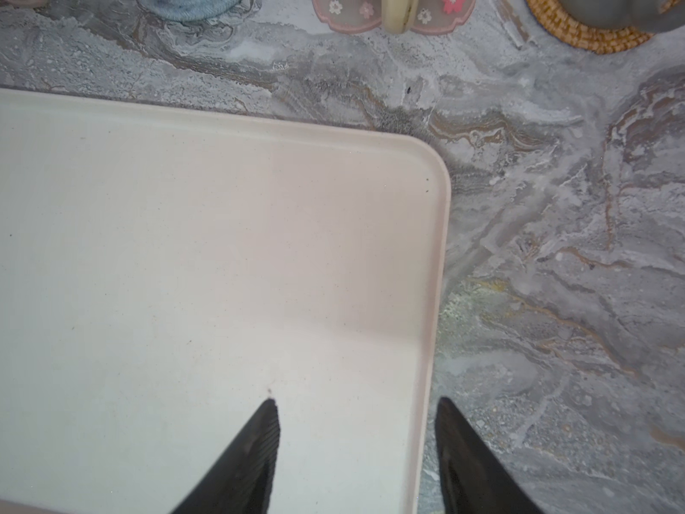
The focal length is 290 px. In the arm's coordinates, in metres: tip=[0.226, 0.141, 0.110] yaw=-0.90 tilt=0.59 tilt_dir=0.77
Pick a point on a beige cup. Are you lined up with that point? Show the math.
Beige cup: pixel (399, 18)
Where the gripper would land: (361, 350)
Offset right in the picture ≈ 0.023 m
Offset up in the picture ≈ 0.172 m
Picture right, in the arm's axes = (cos(yaw), sin(yaw)) = (cos(-0.90), sin(-0.90)) = (0.622, -0.783)
Picture up, in the arm's axes = (-sin(yaw), cos(yaw)) = (0.783, 0.622)
Move = offset right × picture right + offset up × picture up = 0.023 × (0.622, -0.783) + 0.172 × (0.783, 0.622) = (0.149, 0.089) m
Target = tip + move = (0.226, 0.141) + (0.149, 0.089) = (0.375, 0.230) m
Distance to move = √(0.149² + 0.089²) = 0.174 m
Lined up (within 0.02 m)? 0.174 ≥ 0.02, so no
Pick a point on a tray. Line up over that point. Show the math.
Tray: pixel (188, 264)
Where the gripper would land: (361, 350)
Offset right in the picture ≈ -0.121 m
Offset up in the picture ≈ 0.054 m
Picture right, in the arm's axes = (cos(yaw), sin(yaw)) = (cos(-0.90), sin(-0.90)) = (0.622, -0.783)
Picture up, in the arm's axes = (-sin(yaw), cos(yaw)) = (0.783, 0.622)
Move = offset right × picture right + offset up × picture up = -0.121 × (0.622, -0.783) + 0.054 × (0.783, 0.622) = (-0.033, 0.128) m
Target = tip + move = (0.226, 0.141) + (-0.033, 0.128) = (0.193, 0.269) m
Distance to move = √((-0.033)² + 0.128²) = 0.132 m
Lined up to begin with (within 0.02 m)? 0.132 ≥ 0.02, so no
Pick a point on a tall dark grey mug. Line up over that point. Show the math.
Tall dark grey mug: pixel (665, 22)
Where the gripper would land: (361, 350)
Offset right in the picture ≈ 0.161 m
Offset up in the picture ≈ 0.167 m
Picture right, in the arm's axes = (cos(yaw), sin(yaw)) = (cos(-0.90), sin(-0.90)) = (0.622, -0.783)
Picture up, in the arm's axes = (-sin(yaw), cos(yaw)) = (0.783, 0.622)
Move = offset right × picture right + offset up × picture up = 0.161 × (0.622, -0.783) + 0.167 × (0.783, 0.622) = (0.231, -0.022) m
Target = tip + move = (0.226, 0.141) + (0.231, -0.022) = (0.457, 0.119) m
Distance to move = √(0.231² + (-0.022)²) = 0.232 m
Lined up to begin with (within 0.02 m)? 0.232 ≥ 0.02, so no
